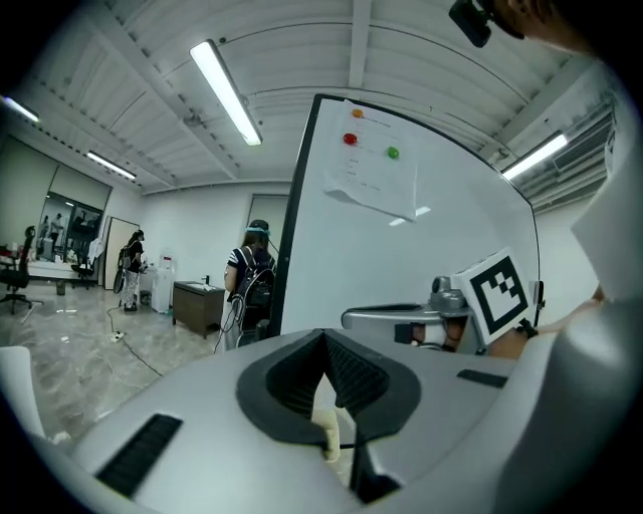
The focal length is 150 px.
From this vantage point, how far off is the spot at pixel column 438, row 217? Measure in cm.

28.4 centimetres.

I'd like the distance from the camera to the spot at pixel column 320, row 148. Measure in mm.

278 millimetres.

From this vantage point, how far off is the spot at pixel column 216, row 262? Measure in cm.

248.4 centimetres.

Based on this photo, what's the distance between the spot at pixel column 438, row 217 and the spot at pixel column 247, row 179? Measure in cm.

306.8 centimetres.

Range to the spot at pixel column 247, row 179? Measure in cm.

248.3 centimetres.

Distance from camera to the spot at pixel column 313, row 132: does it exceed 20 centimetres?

Yes.

